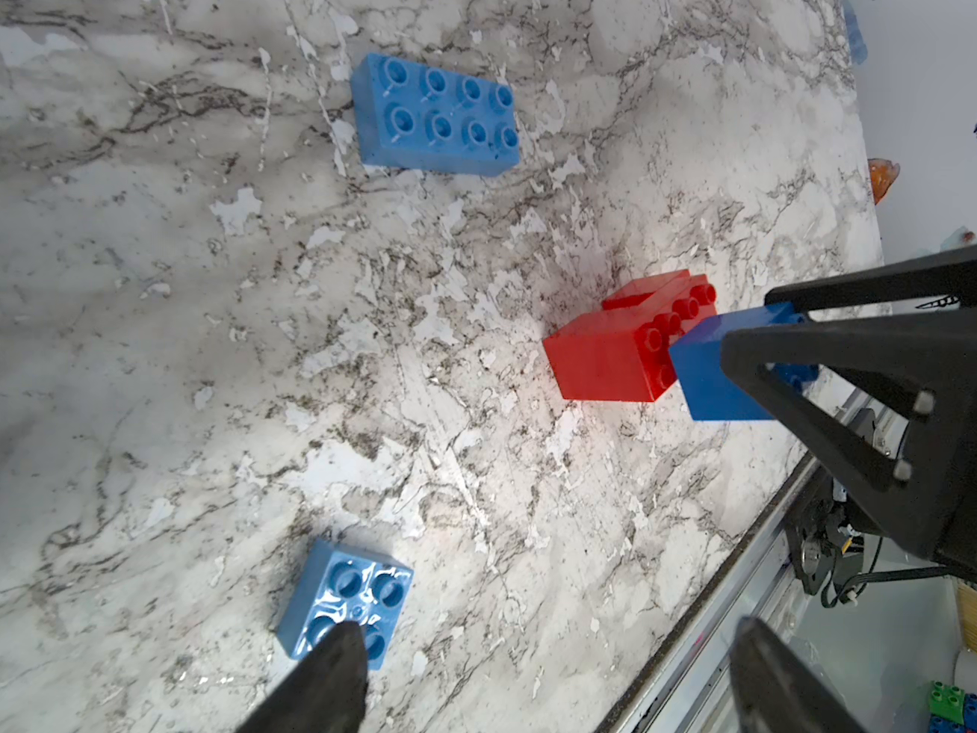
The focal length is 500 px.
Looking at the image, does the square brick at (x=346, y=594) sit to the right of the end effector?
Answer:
no
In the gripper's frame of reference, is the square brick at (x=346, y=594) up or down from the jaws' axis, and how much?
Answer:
0.055 m down
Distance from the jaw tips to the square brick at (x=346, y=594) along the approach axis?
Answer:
0.054 m
